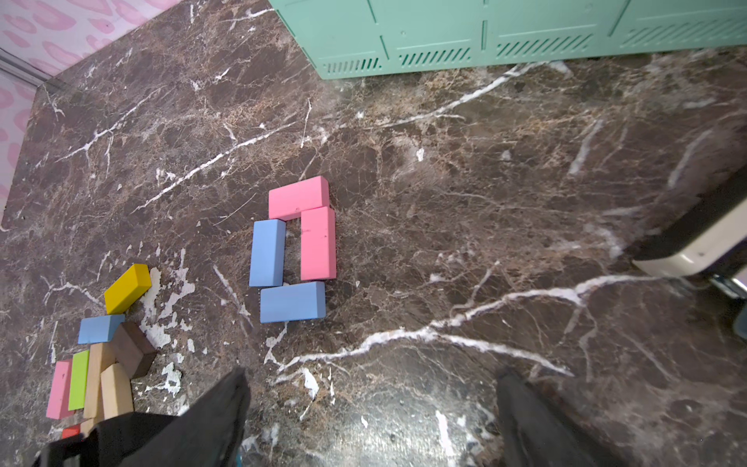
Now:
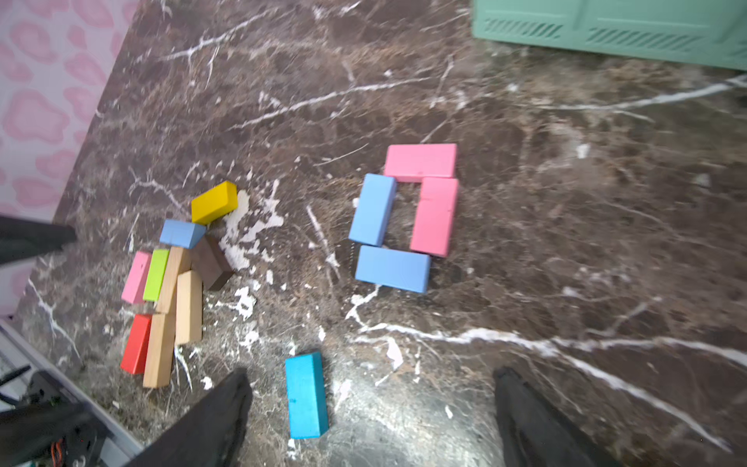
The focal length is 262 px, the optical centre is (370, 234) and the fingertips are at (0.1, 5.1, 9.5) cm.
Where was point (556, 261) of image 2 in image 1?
[420, 254]
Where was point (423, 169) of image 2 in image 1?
[299, 205]
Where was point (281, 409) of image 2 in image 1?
out of view
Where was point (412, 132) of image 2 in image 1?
[290, 173]
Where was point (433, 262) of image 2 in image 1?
[326, 285]
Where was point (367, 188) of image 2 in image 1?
[256, 235]
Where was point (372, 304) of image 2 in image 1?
[284, 341]
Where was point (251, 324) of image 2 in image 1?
[181, 399]
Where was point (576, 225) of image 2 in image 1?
[428, 219]
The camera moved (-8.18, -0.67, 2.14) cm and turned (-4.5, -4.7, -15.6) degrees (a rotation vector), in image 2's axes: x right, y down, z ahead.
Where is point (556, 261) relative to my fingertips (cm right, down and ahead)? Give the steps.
Same point in image 1: (420, 254)
Lens distortion: small
Without the rotation = (420, 254) rotated by (4.5, 4.7, 15.6) degrees = (438, 250)
Disparity in x = 438 − 556 = -118 px
Pixels from centre = 438 − 370 = 68 px
Depth = (focal length × move right − pixels from centre × move ahead) ÷ disparity = (262 × (-8.18) − 68 × 2.14) ÷ (-118) = (-2143.16 − 145.52) ÷ (-118) = -2288.68 ÷ (-118) = 19.4 cm
Right of the camera = (x − centre x) × depth ÷ focal length = (556 − 370) × 19.4 ÷ 262 = 13.8 cm
Down from the camera = (y − centre y) × depth ÷ focal length = (261 − 234) × 19.4 ÷ 262 = 2.0 cm
Offset = (right, down, depth) − fingertips = (13.8, 2.0, 19.4) − (0.1, 5.1, 9.5) = (13.7, -3.1, 9.9) cm
If I closed now, would that point be between the fingertips? no
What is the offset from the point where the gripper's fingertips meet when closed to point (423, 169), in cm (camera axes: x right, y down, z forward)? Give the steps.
Same point in image 1: (299, 205)
Lens distortion: small
Without the rotation = (299, 205) rotated by (4.5, 4.7, 15.6) degrees = (334, 170)
Disparity in x = 334 − 423 = -89 px
Pixels from centre = 334 − 370 = -36 px
Depth = (focal length × move right − pixels from centre × move ahead) ÷ disparity = (262 × (-8.18) − (-36) × 2.14) ÷ (-89) = (-2143.16 − (-77.04)) ÷ (-89) = -2066.12 ÷ (-89) = 23.2 cm
Right of the camera ≈ 4.6 cm
Down from the camera ≈ -5.3 cm
Offset = (right, down, depth) − fingertips = (4.6, -5.3, 23.2) − (0.1, 5.1, 9.5) = (4.5, -10.4, 13.7) cm
If I closed now, would that point be between the fingertips? no
